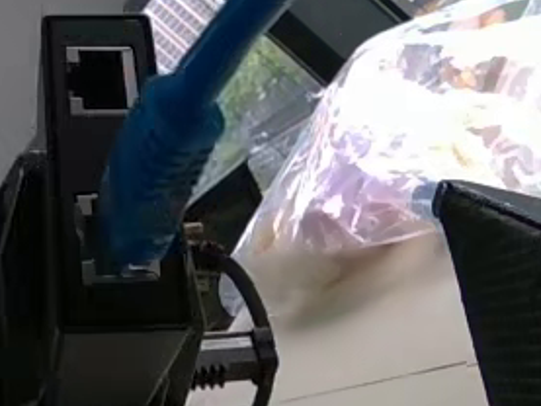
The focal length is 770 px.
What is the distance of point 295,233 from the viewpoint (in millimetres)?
621

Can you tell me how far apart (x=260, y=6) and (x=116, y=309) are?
0.059 metres

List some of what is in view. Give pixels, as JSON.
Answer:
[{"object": "blue Ethernet cable", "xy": [174, 151]}]

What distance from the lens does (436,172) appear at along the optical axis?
534 mm

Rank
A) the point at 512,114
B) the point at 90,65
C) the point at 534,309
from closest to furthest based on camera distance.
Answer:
the point at 534,309
the point at 90,65
the point at 512,114

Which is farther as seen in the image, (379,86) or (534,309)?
(379,86)

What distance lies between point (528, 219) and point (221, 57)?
0.038 metres

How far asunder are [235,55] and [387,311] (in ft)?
1.573

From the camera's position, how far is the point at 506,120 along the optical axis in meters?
0.524

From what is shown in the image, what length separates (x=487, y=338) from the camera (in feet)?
0.310

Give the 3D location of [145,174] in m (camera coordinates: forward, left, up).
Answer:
(0.090, 0.015, 0.003)

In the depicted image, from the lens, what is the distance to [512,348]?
0.088 meters

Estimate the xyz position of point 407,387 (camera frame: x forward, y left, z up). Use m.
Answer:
(0.462, -0.076, -0.104)

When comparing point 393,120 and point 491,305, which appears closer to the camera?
point 491,305

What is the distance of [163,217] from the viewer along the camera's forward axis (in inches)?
3.79

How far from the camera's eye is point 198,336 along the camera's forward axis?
0.139m

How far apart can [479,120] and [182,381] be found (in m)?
0.430

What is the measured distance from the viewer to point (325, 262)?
59.4cm
